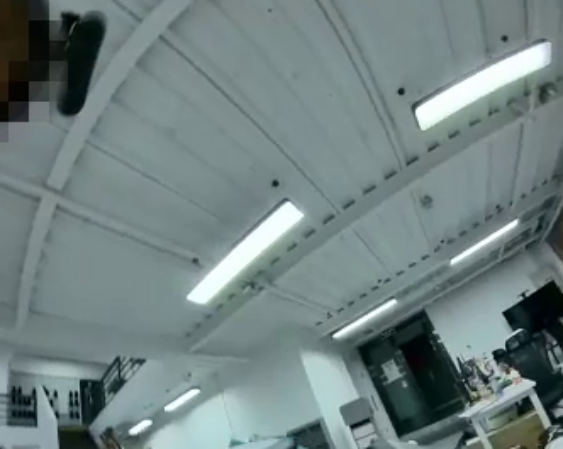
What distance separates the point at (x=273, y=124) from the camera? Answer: 186 centimeters
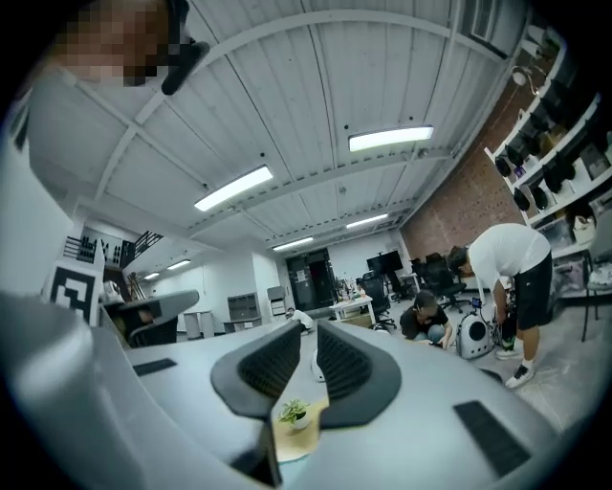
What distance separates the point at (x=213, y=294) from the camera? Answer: 363 centimeters
